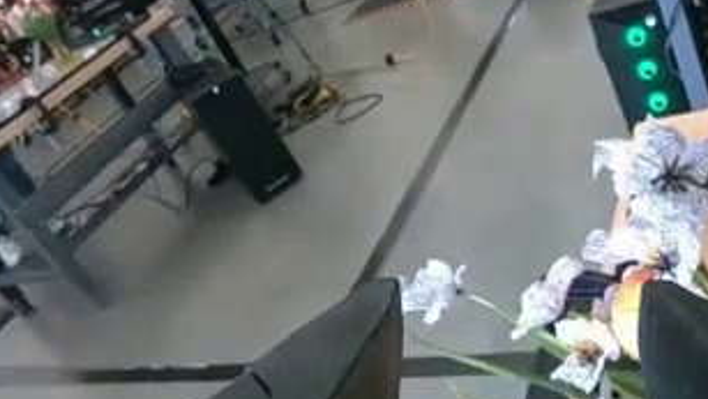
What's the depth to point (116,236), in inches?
Close to 161.5 in.
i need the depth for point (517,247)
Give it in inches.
93.3 in or so.
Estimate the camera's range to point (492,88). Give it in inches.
I'd estimate 135.6 in.
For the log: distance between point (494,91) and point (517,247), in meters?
That's roughly 1.235 m.
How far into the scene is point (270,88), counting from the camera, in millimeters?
The camera is 4770 mm from point (270,88).
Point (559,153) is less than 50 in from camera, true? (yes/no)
No
